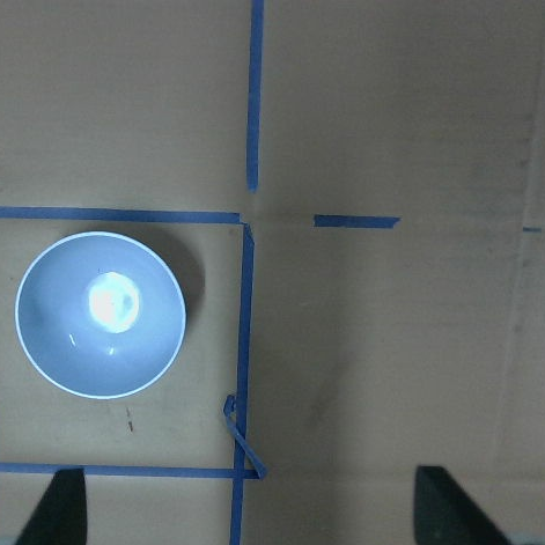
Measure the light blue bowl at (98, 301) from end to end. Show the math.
Physical size ≈ 13.7 cm
Endpoints: (39, 255), (160, 375)
Size in pixels = sqrt((160 - 39)^2 + (375 - 255)^2) = 170 px
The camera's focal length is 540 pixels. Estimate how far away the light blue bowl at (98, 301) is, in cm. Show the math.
Distance from the camera = focal length * physical size / size in pixels = 540 * 13.7 / 170 = 43.5 cm
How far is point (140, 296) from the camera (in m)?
0.476
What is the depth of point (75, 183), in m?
0.460
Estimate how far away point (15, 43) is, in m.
0.439
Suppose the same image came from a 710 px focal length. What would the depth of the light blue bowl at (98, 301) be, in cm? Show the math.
Distance from the camera = focal length * physical size / size in pixels = 710 * 13.7 / 170 = 57.2 cm
